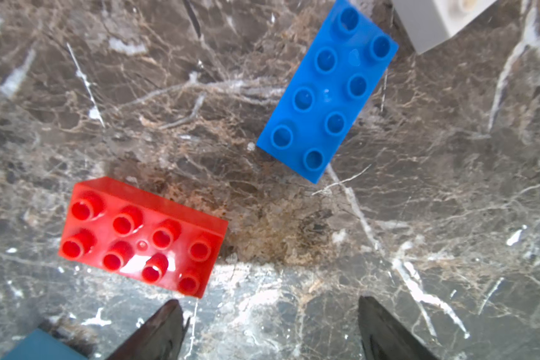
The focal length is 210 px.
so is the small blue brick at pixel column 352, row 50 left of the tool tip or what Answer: No.
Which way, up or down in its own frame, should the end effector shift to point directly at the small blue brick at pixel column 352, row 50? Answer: Up.
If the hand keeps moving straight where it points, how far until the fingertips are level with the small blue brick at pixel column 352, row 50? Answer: Around 3.9 cm.
